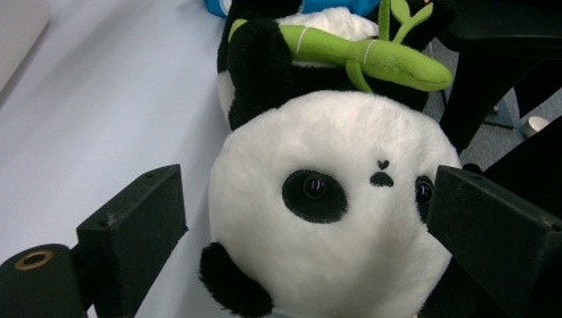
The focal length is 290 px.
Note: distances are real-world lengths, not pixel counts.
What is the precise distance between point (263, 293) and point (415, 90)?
0.396ft

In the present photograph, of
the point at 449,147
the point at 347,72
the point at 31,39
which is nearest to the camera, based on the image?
the point at 449,147

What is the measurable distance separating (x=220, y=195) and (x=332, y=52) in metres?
0.10

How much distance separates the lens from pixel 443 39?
1.178 ft

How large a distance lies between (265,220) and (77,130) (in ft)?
0.70

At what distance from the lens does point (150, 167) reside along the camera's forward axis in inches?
9.05

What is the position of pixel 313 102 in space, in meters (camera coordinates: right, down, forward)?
(0.015, -0.026, 0.133)

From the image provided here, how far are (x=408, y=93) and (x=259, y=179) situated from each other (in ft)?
0.29

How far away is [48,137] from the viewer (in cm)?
23.9

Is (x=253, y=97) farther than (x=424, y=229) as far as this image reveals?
Yes

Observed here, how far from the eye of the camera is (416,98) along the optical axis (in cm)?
14.7

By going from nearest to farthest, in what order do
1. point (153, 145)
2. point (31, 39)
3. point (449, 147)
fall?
1. point (449, 147)
2. point (153, 145)
3. point (31, 39)

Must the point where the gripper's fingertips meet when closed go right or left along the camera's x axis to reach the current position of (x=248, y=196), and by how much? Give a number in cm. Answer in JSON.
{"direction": "left", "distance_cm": 2.4}

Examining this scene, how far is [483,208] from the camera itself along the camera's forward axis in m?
0.08

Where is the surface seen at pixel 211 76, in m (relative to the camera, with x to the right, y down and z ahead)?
(-0.072, -0.086, 0.297)

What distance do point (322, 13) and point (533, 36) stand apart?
0.33 metres

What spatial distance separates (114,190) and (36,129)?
9.8 centimetres

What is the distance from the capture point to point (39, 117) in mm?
250

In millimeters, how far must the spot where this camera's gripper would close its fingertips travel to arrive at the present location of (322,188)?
9

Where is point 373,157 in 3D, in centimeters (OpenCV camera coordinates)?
(3.7, -0.1, 11.5)

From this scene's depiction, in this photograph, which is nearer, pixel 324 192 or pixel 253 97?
pixel 324 192

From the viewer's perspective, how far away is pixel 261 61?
0.496ft

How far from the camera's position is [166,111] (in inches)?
10.43

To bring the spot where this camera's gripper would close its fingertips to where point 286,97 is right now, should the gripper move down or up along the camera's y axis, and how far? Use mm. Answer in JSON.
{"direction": "up", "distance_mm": 42}

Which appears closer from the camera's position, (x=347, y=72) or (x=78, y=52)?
(x=347, y=72)

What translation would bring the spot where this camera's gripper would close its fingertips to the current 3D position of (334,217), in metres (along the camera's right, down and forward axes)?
(0.012, 0.016, 0.001)

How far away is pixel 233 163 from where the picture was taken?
136mm
